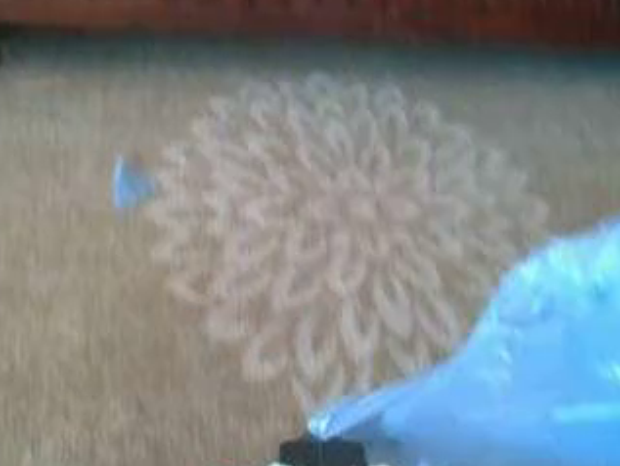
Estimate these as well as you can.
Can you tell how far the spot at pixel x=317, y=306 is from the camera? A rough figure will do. approx. 59 cm
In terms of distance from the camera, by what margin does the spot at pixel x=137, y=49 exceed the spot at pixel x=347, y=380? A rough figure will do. approx. 29 cm
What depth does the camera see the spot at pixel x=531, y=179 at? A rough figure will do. approx. 77 cm
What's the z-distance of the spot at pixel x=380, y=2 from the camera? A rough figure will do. approx. 75 cm
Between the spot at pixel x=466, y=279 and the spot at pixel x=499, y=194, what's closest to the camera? the spot at pixel x=466, y=279
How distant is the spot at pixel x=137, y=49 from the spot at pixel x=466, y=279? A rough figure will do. approx. 48 cm
